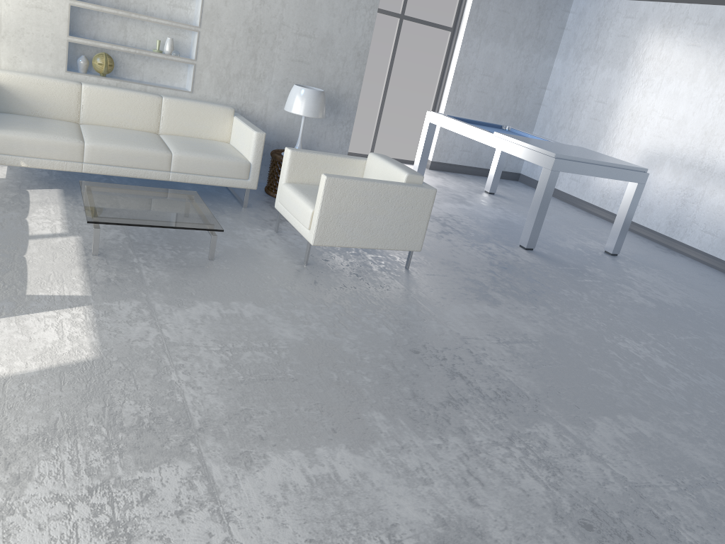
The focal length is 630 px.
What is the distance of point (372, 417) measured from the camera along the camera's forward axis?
2499 millimetres

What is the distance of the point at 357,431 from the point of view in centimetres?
239

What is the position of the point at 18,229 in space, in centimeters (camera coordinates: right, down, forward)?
(-191, -23, 348)

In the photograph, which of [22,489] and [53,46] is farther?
[53,46]

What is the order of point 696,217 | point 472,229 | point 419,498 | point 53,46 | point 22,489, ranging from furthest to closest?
point 696,217
point 472,229
point 53,46
point 419,498
point 22,489

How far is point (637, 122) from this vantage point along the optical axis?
289 inches

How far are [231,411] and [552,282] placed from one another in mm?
3114

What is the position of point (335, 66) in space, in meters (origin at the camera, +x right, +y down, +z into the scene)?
(-0.24, -1.81, 5.54)

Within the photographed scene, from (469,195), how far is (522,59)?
236cm

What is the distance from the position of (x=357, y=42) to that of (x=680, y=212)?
3.96 m

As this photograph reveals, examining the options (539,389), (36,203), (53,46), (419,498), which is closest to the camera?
(419,498)

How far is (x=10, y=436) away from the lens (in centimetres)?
196

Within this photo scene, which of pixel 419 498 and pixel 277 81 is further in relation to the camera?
pixel 277 81

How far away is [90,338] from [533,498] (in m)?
1.85

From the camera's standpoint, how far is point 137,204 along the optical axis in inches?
147

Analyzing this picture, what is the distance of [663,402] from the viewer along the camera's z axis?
126 inches

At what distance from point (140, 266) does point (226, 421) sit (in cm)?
143

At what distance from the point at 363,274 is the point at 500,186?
479 centimetres

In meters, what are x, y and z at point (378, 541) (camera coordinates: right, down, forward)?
(0.05, 0.81, 1.88)

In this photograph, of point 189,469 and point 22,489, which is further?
point 189,469

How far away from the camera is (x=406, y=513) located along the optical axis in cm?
202

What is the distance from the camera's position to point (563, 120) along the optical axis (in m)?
8.34

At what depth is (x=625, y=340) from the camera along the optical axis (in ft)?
12.9
